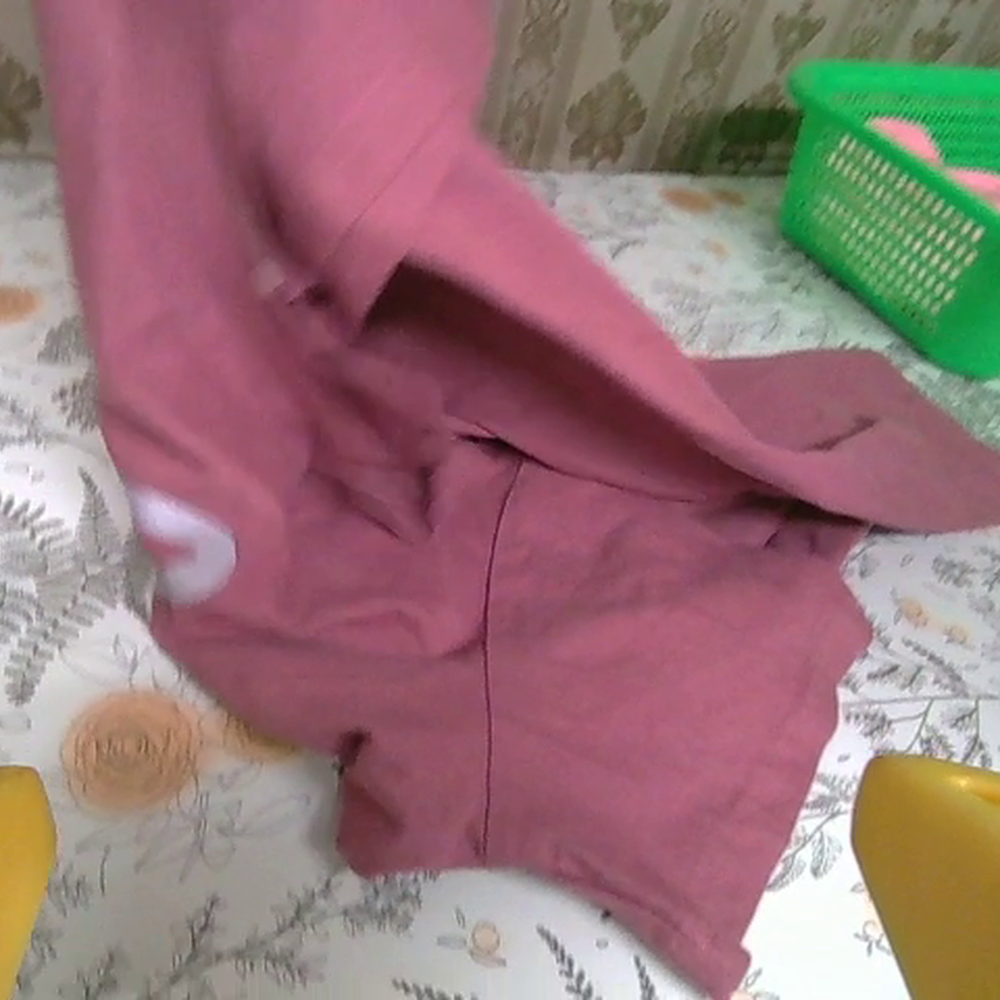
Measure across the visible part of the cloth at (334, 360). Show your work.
True size ≈ 31.1 cm
Edge pixels: (57, 118), (810, 776)
Size in pixels = √((810 − 57)² + (776 − 118)²) = 1000 px
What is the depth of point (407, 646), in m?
0.273
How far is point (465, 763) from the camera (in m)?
0.244
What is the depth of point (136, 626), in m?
0.272
